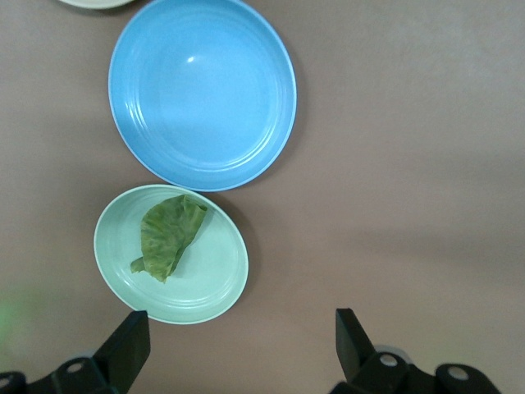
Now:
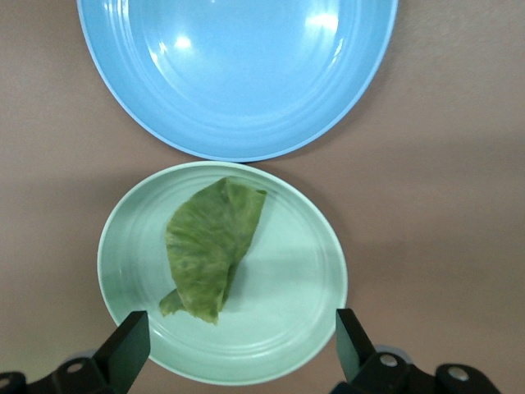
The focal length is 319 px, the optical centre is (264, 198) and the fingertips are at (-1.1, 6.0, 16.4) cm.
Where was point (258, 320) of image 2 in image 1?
[193, 286]
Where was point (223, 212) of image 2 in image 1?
[180, 215]
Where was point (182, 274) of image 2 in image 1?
[148, 249]
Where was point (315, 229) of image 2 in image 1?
[235, 237]
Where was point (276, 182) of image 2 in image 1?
[213, 206]
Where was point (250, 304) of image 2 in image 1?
[189, 275]
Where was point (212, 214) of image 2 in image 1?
[172, 215]
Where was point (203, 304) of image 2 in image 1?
[157, 270]
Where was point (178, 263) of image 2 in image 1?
[146, 242]
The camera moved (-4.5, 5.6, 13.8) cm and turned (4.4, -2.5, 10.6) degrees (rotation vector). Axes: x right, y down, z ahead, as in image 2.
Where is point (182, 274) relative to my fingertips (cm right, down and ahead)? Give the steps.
Match in image 1: (148, 249)
Lens distortion: small
Without the rotation = (148, 249) rotated by (-4.4, 2.5, -10.6) degrees = (175, 293)
Shift in y = 293 − 274 = 19 px
Pixels from centre = 293 − 198 = 95 px
Depth = (focal length × move down − pixels from centre × move ahead) ÷ shift = (319 × 5.6 − 95 × 13.8) ÷ 19 = (1786.4 − 1311) ÷ 19 = 475.4 ÷ 19 = 25.0 cm
Right of the camera = (x − centre x) × depth ÷ focal length = (182 − 264) × 25.0 ÷ 319 = -6.4 cm
Down from the camera = (y − centre y) × depth ÷ focal length = (274 − 198) × 25.0 ÷ 319 = 6.0 cm
Offset = (right, down, depth) − fingertips = (-6.4, 6.0, 25.0) − (-1.1, 6.0, 16.4) = (-5.3, 0.0, 8.6) cm
Between the fingers? no
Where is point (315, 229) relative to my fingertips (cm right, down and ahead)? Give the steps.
Match in image 1: (235, 237)
Lens distortion: small
Without the rotation = (235, 237) rotated by (-4.4, 2.5, -10.6) degrees = (259, 265)
Shift in x = 259 − 315 = -56 px
Pixels from centre = 259 − 264 = -5 px
Depth = (focal length × move right − pixels from centre × move ahead) ÷ shift = (319 × (-4.5) − (-5) × 13.8) ÷ (-56) = (-1435.5 − (-69)) ÷ (-56) = -1366.5 ÷ (-56) = 24.4 cm
Right of the camera = (x − centre x) × depth ÷ focal length = (315 − 264) × 24.4 ÷ 319 = 3.9 cm
Down from the camera = (y − centre y) × depth ÷ focal length = (229 − 198) × 24.4 ÷ 319 = 2.4 cm
Offset = (right, down, depth) − fingertips = (3.9, 2.4, 24.4) − (-1.1, 6.0, 16.4) = (5.0, -3.6, 8.0) cm
Between the fingers? no
